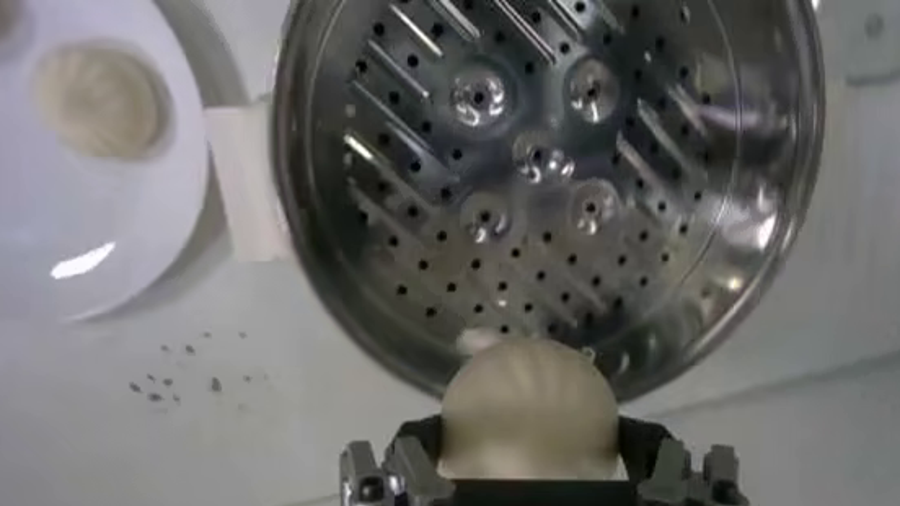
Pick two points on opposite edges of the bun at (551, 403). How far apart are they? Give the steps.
Actual span: about 7.5 cm
Edge pixels: (441, 403), (617, 403)
Span in the image = 617 - 441 = 176 px
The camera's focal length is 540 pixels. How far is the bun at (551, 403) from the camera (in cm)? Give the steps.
Depth = focal length * actual span / span in the image = 540 * 7.5 / 176 = 23.0 cm
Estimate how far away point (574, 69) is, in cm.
32.8
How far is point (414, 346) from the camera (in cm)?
33.1
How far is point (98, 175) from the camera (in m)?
0.43
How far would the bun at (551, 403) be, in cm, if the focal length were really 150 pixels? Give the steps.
Depth = focal length * actual span / span in the image = 150 * 7.5 / 176 = 6.4 cm
